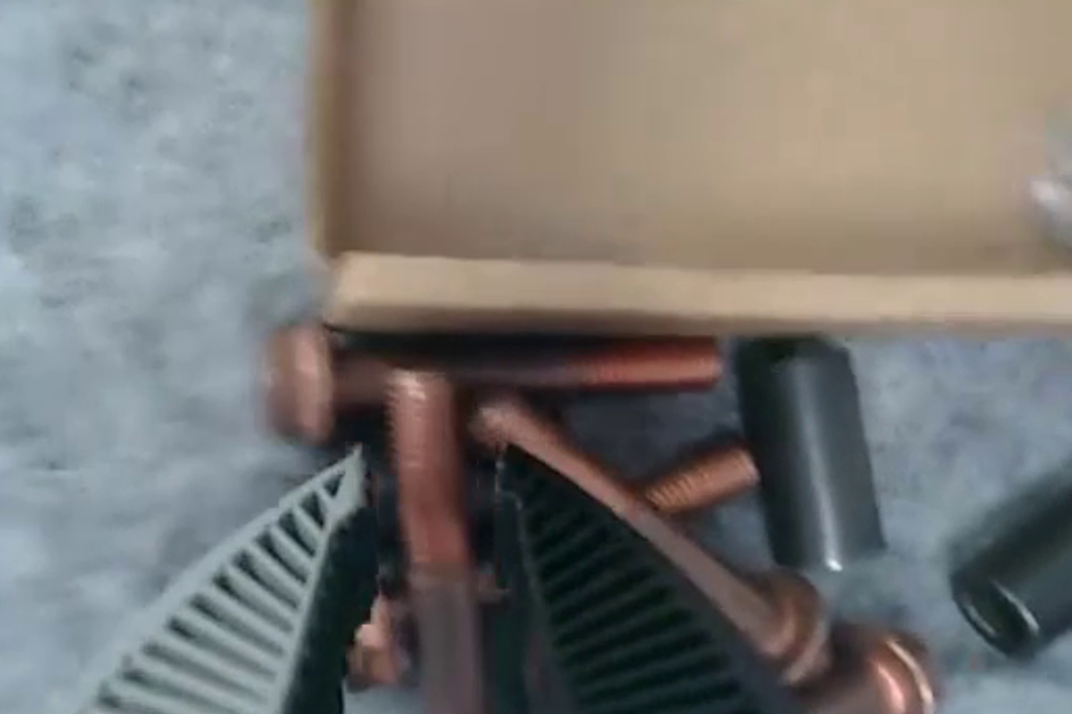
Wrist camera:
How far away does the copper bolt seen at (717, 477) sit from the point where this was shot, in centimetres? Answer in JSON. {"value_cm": 14.2}
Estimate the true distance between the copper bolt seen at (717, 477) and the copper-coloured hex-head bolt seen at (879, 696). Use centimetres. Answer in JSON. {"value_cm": 3.8}
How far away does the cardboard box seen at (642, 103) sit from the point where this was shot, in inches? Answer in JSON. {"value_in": 5.9}
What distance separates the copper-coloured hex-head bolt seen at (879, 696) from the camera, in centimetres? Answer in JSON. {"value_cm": 13.7}
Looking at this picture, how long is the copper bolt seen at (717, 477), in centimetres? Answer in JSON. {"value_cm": 1.8}
